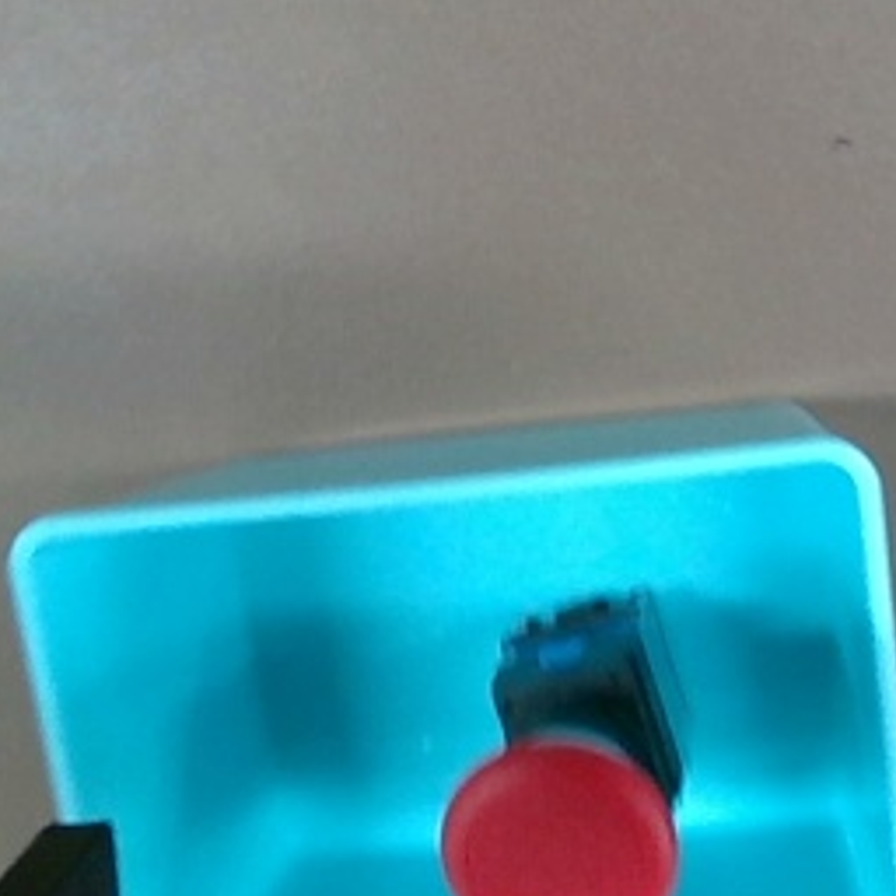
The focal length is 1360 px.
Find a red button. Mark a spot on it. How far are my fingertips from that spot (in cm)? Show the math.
Where the fingertips would meet: at (520, 850), depth ≈ 16.4 cm
Red button: at (561, 848), depth ≈ 21.5 cm
Ahead = object depth − fingertip depth = 21.5 − 16.4 = 5.1 cm
Right of the fingertips ≈ 0.3 cm
Down from the fingertips ≈ 1.9 cm
Distance = √(ahead² + right² + down²) = √(5.1² + 0.3² + 1.9²) = 5.5 cm
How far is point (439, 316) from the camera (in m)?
0.28
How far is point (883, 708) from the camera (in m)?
0.22
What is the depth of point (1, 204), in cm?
28.9
